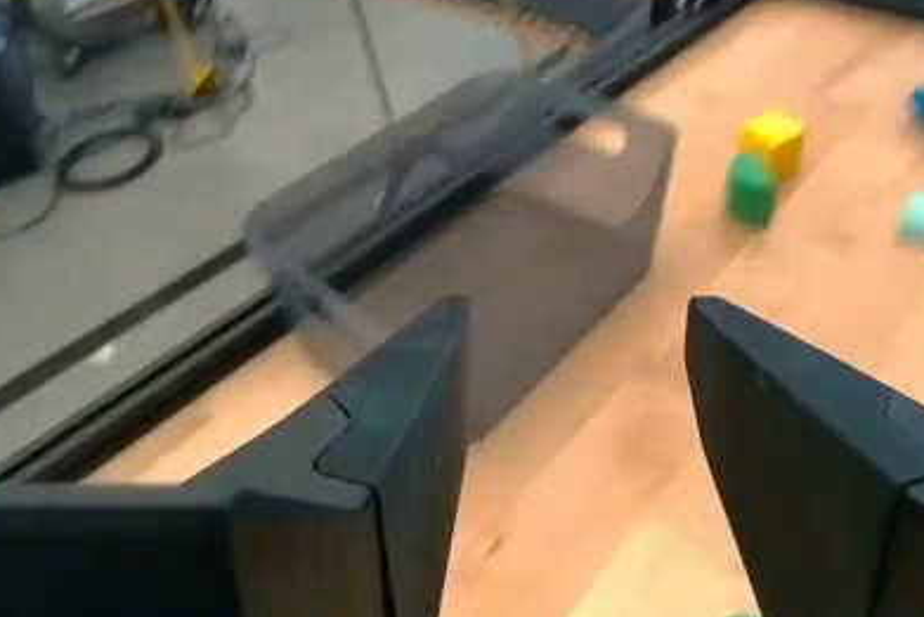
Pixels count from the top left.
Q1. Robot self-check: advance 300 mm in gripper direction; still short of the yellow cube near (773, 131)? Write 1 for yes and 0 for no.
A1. 1

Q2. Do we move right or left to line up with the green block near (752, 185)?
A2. Right!

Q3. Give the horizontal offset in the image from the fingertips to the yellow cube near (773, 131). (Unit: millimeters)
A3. Close to 159 mm to the right.

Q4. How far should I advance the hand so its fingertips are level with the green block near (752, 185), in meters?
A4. The green block near (752, 185): 0.33 m.

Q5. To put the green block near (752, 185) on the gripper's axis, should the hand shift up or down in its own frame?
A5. It's down in the gripper's frame.

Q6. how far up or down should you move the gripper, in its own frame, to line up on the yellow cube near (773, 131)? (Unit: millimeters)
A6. It's 64 mm down.

